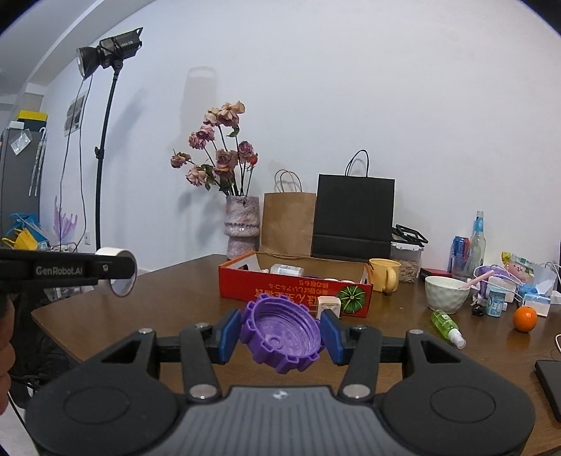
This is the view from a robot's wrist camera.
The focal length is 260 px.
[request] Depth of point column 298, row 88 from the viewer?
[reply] 89.4cm
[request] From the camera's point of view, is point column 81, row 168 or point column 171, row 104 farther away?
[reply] Point column 81, row 168
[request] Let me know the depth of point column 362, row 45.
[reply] 77.3cm
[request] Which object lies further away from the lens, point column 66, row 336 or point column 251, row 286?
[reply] Point column 251, row 286
